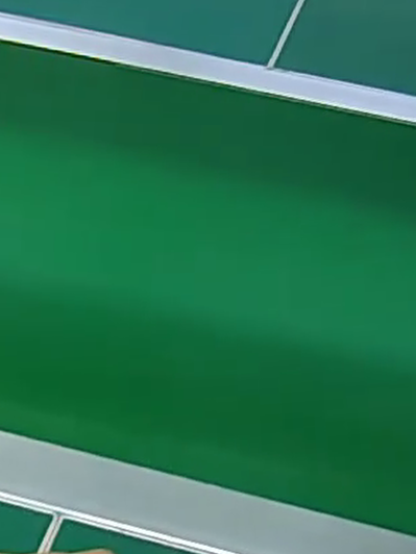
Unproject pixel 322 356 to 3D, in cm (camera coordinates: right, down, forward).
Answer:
(13.5, 9.4, 95.0)

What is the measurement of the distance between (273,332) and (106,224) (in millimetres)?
262

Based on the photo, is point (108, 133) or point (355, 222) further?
point (108, 133)

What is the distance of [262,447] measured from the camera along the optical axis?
0.990 meters

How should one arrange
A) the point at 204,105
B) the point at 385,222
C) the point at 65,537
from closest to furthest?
the point at 65,537, the point at 385,222, the point at 204,105

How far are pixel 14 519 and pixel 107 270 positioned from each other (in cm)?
63.2

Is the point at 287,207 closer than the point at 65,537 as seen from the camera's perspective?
No

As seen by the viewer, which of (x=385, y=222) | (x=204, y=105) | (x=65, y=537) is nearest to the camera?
(x=65, y=537)

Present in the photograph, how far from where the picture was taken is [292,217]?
97.0 cm

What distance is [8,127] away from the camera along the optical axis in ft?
3.460

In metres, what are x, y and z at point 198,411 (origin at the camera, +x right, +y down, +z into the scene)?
(-0.011, 0.171, 1.040)

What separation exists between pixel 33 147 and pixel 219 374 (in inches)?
14.70

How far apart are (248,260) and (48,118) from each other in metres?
0.312

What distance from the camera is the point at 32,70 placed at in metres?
1.029

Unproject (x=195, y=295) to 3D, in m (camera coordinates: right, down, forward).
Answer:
(-0.015, 0.023, 1.037)

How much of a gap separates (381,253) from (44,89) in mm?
468

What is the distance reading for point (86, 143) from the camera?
1.050 metres

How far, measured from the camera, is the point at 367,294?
91.8 centimetres

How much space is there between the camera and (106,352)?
3.565 feet

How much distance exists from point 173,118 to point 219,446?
0.413 metres

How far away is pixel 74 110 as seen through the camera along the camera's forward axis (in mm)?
1041

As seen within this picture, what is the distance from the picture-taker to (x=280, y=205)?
976 millimetres
